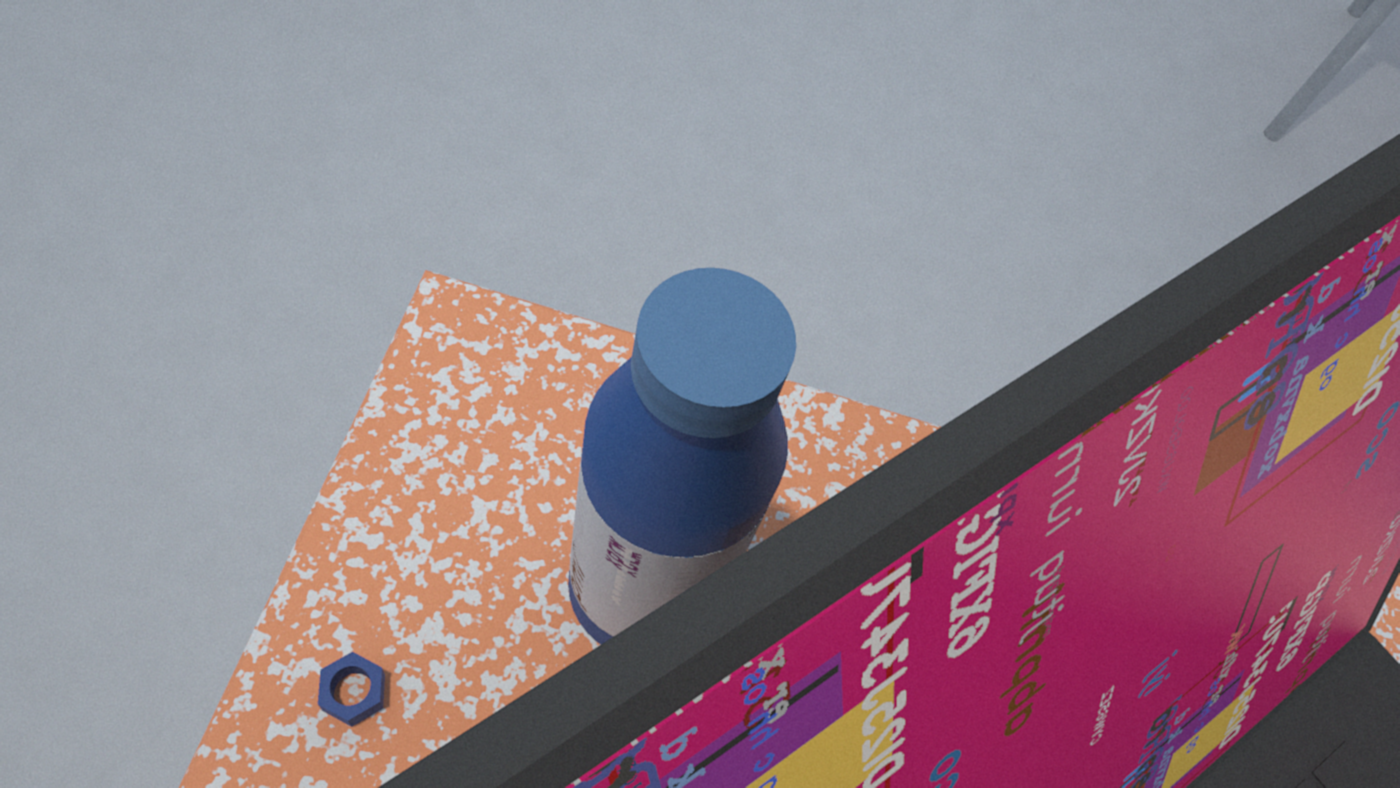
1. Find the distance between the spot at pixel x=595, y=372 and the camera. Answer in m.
0.369 meters.
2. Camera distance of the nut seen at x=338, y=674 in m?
0.308 meters.
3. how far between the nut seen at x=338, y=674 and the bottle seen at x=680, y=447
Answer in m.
0.144 meters.
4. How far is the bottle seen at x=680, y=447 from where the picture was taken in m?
0.222 meters.
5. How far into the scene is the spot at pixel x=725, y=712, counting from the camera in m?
0.138 meters.
